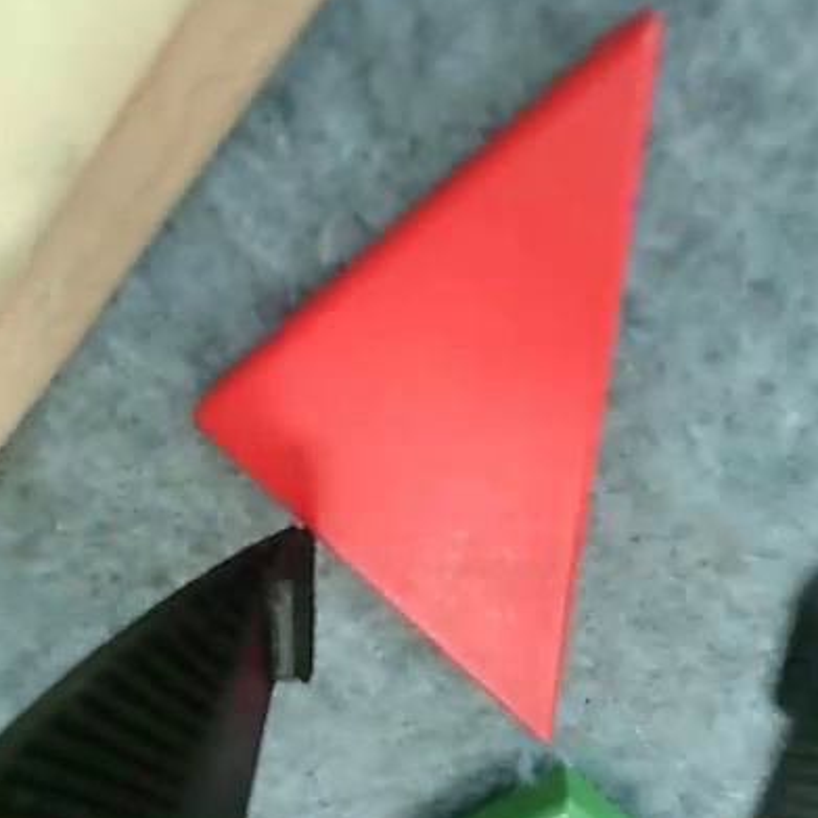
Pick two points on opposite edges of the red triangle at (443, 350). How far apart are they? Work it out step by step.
Real size ~ 3.7 cm
Endpoints: (283, 325), (607, 376)
Size in the image = sqrt((607 - 283)**2 + (376 - 325)**2) = 328 px
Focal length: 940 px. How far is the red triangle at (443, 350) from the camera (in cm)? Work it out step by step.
Distance = focal length * real size / size in the image = 940 * 3.7 / 328 = 10.6 cm
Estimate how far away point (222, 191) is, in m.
0.109
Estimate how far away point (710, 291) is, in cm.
10.9
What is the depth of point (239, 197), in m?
0.109
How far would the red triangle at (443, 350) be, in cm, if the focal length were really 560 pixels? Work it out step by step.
Distance = focal length * real size / size in the image = 560 * 3.7 / 328 = 6.3 cm
